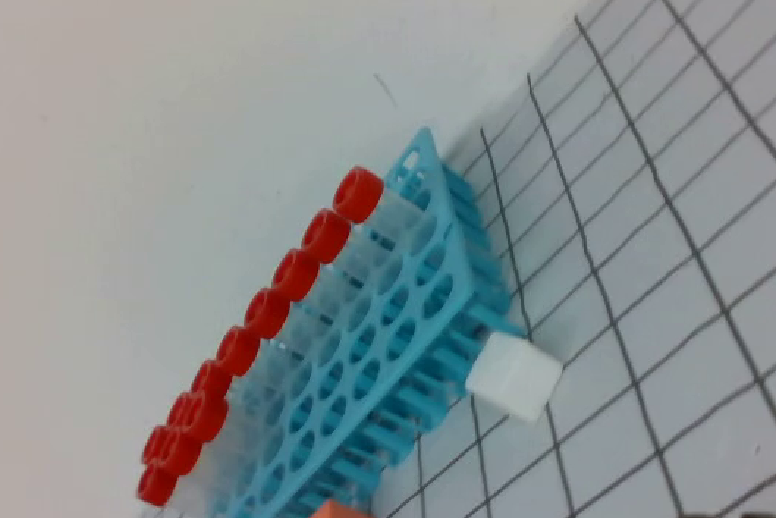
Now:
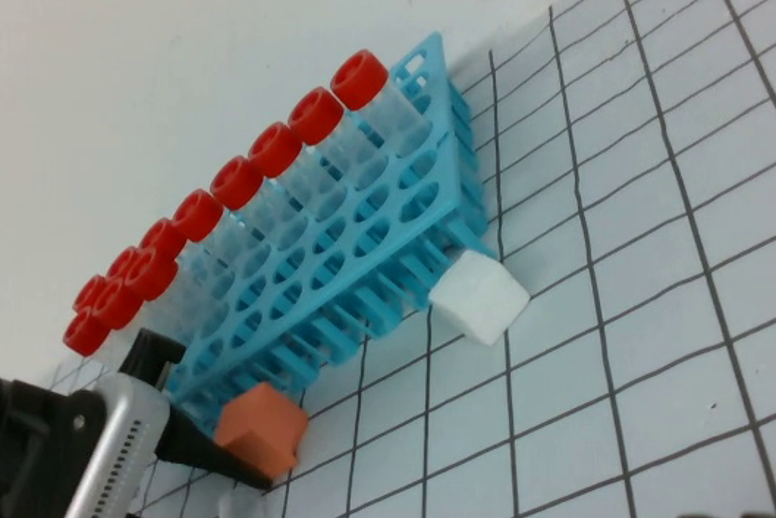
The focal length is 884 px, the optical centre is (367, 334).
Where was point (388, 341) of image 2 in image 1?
[439, 433]
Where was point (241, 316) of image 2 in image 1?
[296, 438]
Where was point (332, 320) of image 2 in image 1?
[382, 424]
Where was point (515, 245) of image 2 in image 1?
[540, 316]
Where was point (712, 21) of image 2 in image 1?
[679, 58]
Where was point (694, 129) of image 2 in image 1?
[684, 170]
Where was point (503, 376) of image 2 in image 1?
[553, 451]
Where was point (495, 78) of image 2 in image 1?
[490, 154]
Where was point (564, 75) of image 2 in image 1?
[552, 139]
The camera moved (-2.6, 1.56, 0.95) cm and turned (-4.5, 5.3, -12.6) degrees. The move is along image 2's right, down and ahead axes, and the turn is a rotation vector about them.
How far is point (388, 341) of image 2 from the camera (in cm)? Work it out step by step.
In image 1: (439, 433)
Lens distortion: small
Without the rotation = (439, 433) rotated by (4.5, -5.3, 12.6) degrees = (342, 368)
Parallax in x = 342 − 388 = -46 px
Pixels from centre = 342 − 367 = -25 px
Depth = (focal length × move right − pixels from centre × move ahead) ÷ parallax = (884 × (-2.6) − (-25) × 0.95) ÷ (-46) = (-2298.4 − (-23.75)) ÷ (-46) = -2274.65 ÷ (-46) = 49.4 cm
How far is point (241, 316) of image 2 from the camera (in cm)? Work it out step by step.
In image 1: (296, 438)
Lens distortion: small
Without the rotation = (296, 438) rotated by (4.5, -5.3, 12.6) degrees = (200, 342)
Parallax in x = 200 − 241 = -41 px
Pixels from centre = 200 − 367 = -167 px
Depth = (focal length × move right − pixels from centre × move ahead) ÷ parallax = (884 × (-2.6) − (-167) × 0.95) ÷ (-41) = (-2298.4 − (-158.65)) ÷ (-41) = -2139.75 ÷ (-41) = 52.2 cm
